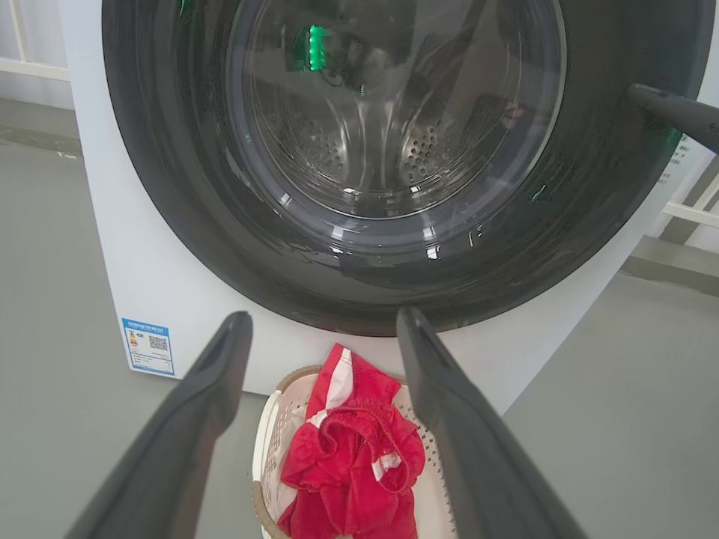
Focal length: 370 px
> Which sits closer to the camera, point (16,251) or point (437,221), in this frame?
The closer one is point (437,221).
> Which sits closer to the camera, point (646,502) or point (347,354), in this frame?
The closer one is point (347,354).
> Which sits closer to the camera, point (687,38) or point (383,321), in this frame?
The closer one is point (687,38).
> Range to point (601,423)?
Maybe 83.6 centimetres.
